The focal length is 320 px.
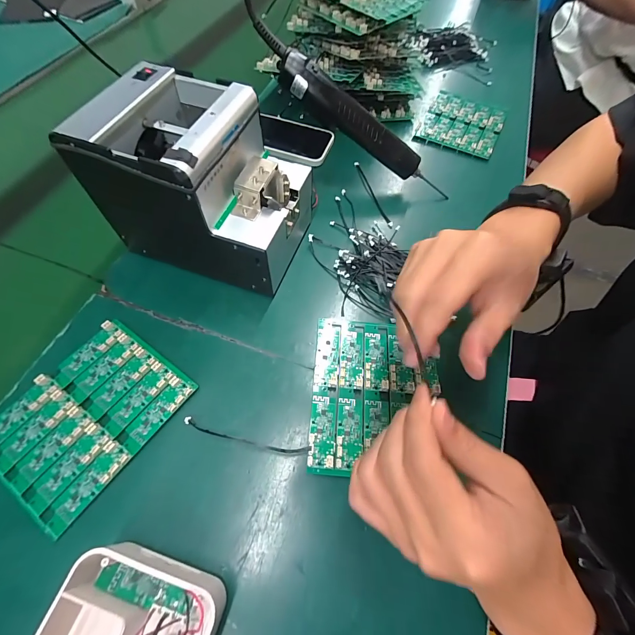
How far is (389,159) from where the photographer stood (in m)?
0.40

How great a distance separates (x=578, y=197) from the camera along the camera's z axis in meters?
0.32

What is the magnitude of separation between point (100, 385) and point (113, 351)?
34 mm

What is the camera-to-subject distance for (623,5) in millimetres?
616

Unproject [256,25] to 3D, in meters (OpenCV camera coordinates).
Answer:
(-0.064, -0.310, 0.339)

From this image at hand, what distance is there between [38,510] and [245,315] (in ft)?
0.75

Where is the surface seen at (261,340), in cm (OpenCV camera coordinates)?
(-5.9, 2.4, 33.4)

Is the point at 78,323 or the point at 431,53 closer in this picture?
the point at 78,323

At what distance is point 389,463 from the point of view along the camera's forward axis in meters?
0.17

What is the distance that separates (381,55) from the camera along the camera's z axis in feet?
1.52

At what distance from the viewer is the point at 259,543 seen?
9.92 inches

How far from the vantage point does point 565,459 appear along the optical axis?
31.2 cm

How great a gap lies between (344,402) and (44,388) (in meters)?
0.28

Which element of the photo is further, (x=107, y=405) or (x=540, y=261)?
(x=107, y=405)

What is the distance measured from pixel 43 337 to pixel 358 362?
0.36 metres

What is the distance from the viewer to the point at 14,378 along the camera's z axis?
1.143 feet

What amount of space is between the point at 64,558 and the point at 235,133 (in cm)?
36.5

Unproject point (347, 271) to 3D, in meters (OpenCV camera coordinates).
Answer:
(0.035, -0.054, 0.371)

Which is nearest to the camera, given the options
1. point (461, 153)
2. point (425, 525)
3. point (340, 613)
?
point (425, 525)

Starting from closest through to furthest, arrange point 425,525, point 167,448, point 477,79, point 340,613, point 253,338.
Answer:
point 425,525 → point 340,613 → point 167,448 → point 253,338 → point 477,79

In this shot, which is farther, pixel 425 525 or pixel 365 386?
pixel 365 386

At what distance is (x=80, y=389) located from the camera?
29.6cm

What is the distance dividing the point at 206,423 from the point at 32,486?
13.9 cm
